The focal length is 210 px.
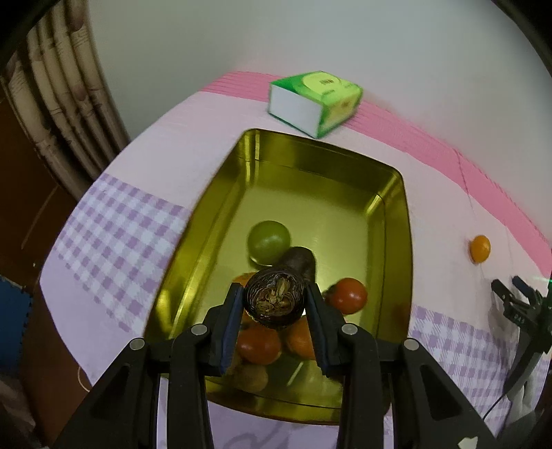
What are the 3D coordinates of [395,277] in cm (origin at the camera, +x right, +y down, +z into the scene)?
(10.7, 3.8, 16.6)

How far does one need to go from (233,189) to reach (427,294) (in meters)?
0.240

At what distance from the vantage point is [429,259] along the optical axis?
7.95 inches

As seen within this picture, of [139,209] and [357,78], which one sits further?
[357,78]

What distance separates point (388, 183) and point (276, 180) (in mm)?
127

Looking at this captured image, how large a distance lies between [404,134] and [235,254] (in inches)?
14.93

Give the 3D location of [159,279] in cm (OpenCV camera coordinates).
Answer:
(-10.7, 4.2, 17.5)

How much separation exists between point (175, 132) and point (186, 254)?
22.5cm

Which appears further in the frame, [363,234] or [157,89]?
[157,89]

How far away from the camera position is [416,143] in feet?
1.029

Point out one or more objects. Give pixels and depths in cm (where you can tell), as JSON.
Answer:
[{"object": "red tomato", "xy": [348, 295], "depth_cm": 15.4}, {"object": "dark wrinkled passion fruit", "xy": [276, 299], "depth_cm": 10.5}, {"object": "curtain", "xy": [62, 104]}, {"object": "green fruit", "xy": [269, 241], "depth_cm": 16.6}, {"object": "gold tin", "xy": [221, 207], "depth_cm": 20.4}, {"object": "green tissue pack", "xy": [316, 101], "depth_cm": 23.4}]

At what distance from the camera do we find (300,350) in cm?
13.8

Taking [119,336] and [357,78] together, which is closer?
[119,336]

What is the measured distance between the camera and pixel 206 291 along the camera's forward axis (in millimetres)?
173

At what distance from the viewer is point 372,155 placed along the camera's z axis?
0.277 meters

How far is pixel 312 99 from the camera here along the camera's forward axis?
236mm

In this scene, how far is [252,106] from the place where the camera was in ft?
1.036

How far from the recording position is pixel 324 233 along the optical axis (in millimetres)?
207
